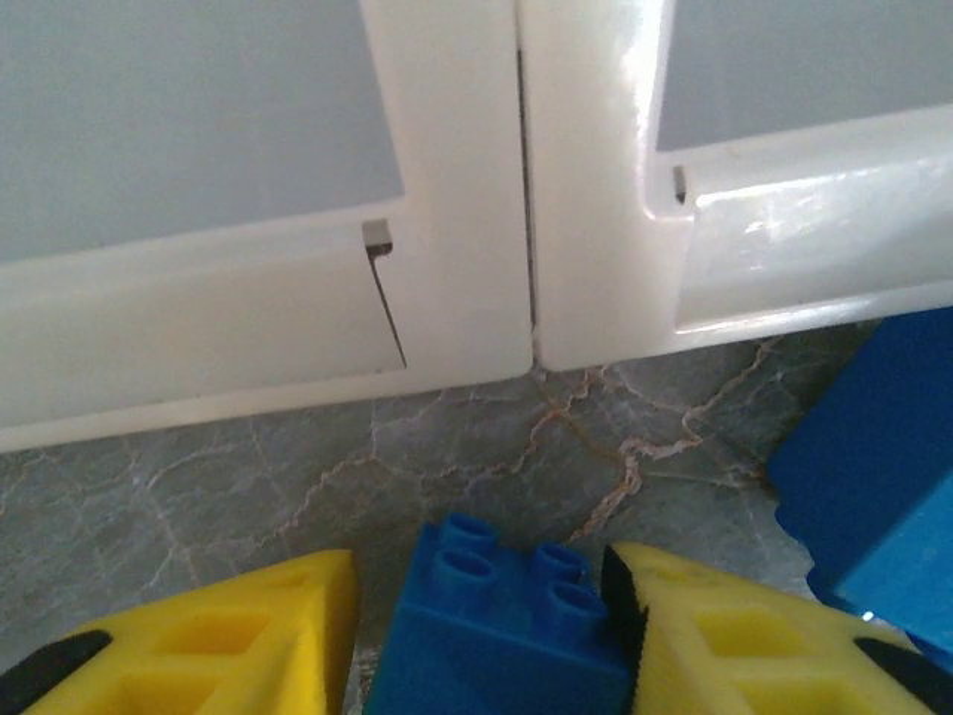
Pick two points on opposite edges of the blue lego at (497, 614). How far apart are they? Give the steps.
Real size ≈ 2.9 cm
Opposite edges: (395, 614), (606, 614)
Apparent size = 606 - 395 = 211 px
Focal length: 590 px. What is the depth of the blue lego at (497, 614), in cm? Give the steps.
Depth = focal length * real size / apparent size = 590 * 2.9 / 211 = 8.1 cm
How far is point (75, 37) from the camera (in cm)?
10.2
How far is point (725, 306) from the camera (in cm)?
7.2
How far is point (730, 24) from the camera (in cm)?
9.7
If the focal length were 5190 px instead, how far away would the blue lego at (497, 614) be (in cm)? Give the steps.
Depth = focal length * real size / apparent size = 5190 * 2.9 / 211 = 71.3 cm
